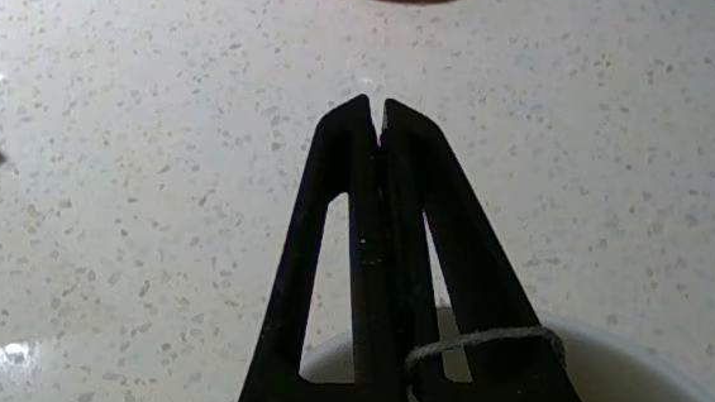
sensor-to-point x=215, y=376 distance:
23.9 centimeters.
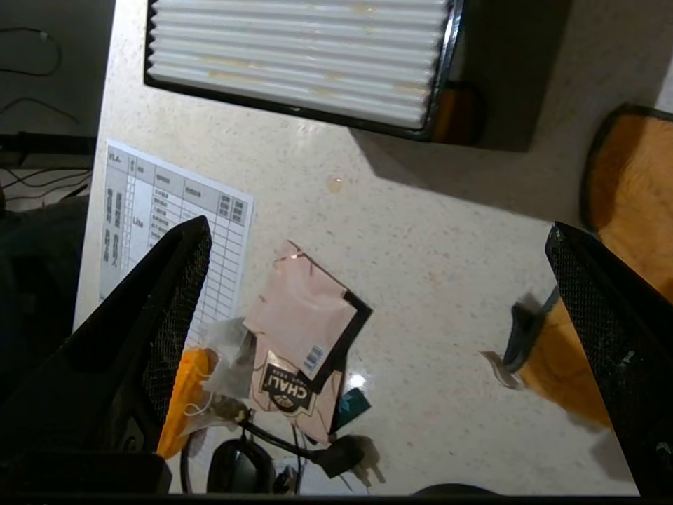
sensor-to-point x=303, y=163 distance:
34.0 centimeters.
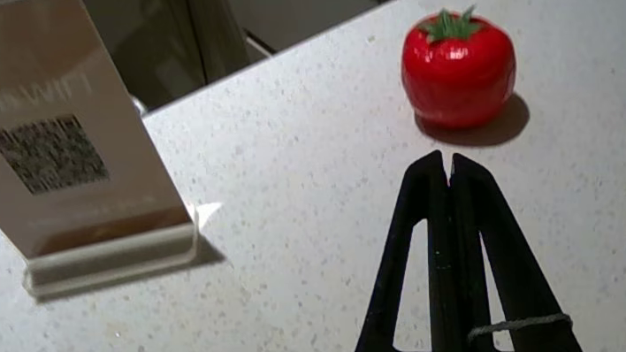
sensor-to-point x=597, y=284 distance:
28.1 centimeters.
